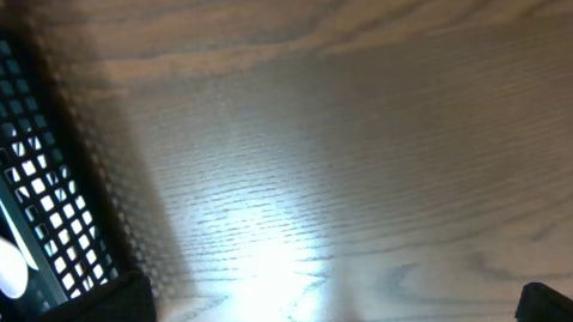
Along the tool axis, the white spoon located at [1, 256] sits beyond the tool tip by 16.8cm.
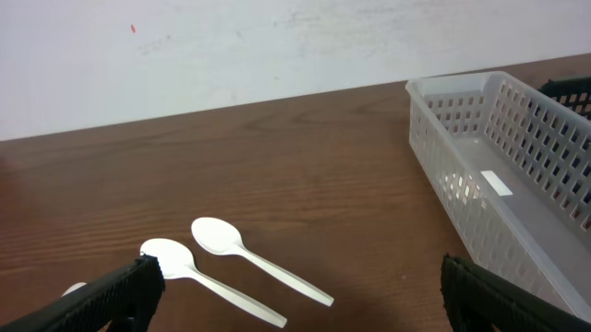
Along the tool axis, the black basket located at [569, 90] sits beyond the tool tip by 27.0cm.
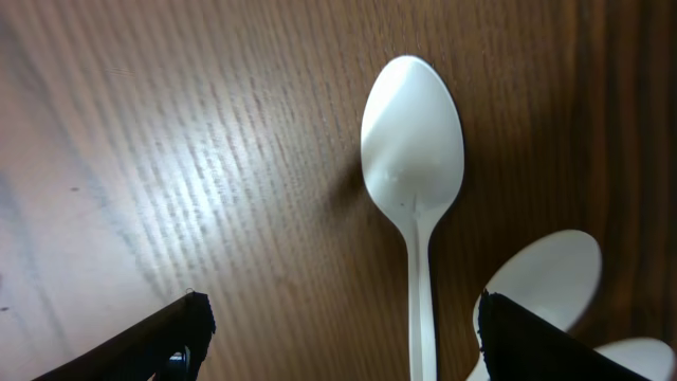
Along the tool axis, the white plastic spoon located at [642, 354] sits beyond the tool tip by 2.6cm.
